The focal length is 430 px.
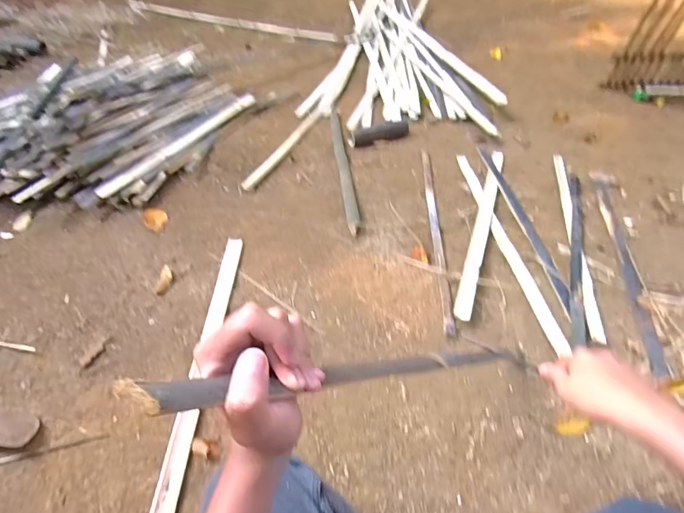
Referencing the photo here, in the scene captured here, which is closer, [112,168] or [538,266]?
[538,266]

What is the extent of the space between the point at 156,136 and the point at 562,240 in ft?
4.757

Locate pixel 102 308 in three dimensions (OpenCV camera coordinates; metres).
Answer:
(-0.607, 0.132, 1.085)

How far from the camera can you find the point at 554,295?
107.1 centimetres

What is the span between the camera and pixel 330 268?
115.7 cm

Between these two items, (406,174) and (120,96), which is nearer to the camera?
(406,174)

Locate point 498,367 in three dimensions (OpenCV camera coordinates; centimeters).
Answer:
(33.5, 23.8, 91.5)

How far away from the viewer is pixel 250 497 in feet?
0.931

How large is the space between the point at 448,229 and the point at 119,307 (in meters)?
0.931

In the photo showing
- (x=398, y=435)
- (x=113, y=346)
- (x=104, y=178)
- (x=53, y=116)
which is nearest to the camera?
(x=398, y=435)

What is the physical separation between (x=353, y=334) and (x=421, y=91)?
1558 mm

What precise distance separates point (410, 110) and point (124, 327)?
5.072ft

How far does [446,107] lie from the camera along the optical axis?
6.525 feet

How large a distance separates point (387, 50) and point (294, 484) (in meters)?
2.679

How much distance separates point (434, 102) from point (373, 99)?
292 mm

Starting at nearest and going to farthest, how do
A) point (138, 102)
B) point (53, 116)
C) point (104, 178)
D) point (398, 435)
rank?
point (398, 435) → point (104, 178) → point (53, 116) → point (138, 102)

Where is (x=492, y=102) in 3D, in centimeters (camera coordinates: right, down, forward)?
(68.6, -70.2, 195.1)

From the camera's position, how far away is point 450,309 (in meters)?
1.015

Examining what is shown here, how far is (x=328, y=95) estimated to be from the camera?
210.2cm

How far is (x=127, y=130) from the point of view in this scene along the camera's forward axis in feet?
5.272

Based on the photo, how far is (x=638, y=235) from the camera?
130.2 centimetres

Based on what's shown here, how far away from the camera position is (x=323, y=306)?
106.3 centimetres

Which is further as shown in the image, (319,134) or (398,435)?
(319,134)
